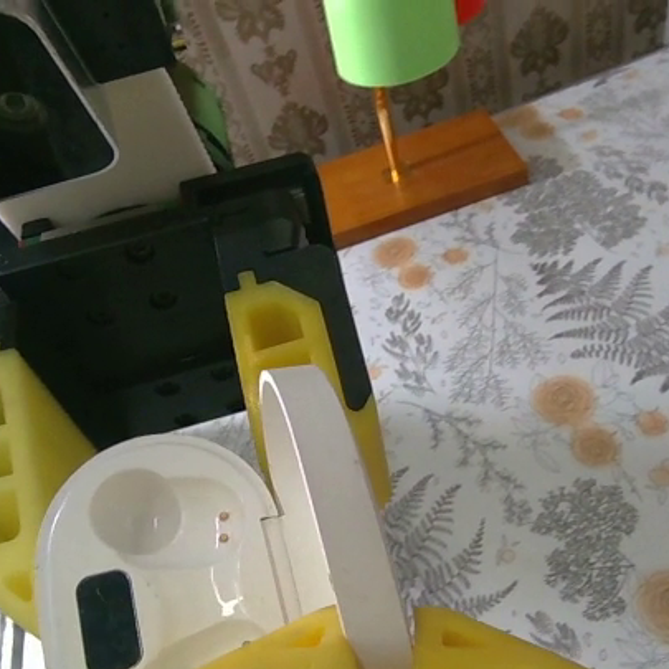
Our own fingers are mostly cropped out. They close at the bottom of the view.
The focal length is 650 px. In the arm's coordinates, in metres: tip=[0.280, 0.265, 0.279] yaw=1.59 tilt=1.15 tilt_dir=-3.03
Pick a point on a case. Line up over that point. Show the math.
Case: at (159, 547)
Spot straight below the gripper: (384, 641)
Error right in the picture ≈ -0.040 m
Error up in the picture ≈ 0.019 m
Picture right, in the arm's axes = (cos(yaw), sin(yaw)) = (cos(1.59), sin(1.59)) = (-0.019, 1.000)
Picture up, in the arm's axes = (-sin(yaw), cos(yaw)) = (-1.000, -0.019)
Move = error right × picture right + error up × picture up = -0.040 × (-0.019, 1.000) + 0.019 × (-1.000, -0.019) = (-0.018, -0.040) m
Goal = tip + move = (0.280, 0.265) + (-0.018, -0.040) = (0.262, 0.225) m
Length of the move = √((-0.018)² + (-0.040)²) = 0.044 m
Already lined up (within 0.02 m)? 0.044 ≥ 0.02, so no
